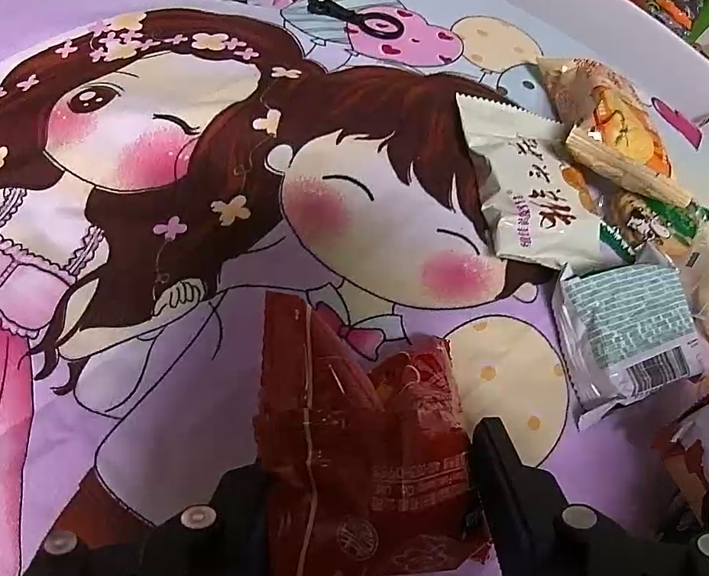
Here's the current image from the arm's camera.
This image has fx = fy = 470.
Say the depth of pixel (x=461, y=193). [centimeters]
18.8
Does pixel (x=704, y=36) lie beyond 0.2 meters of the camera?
Yes.
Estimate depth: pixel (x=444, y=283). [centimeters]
16.6
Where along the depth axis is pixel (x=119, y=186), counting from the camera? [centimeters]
15.6
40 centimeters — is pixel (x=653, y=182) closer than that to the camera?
Yes.
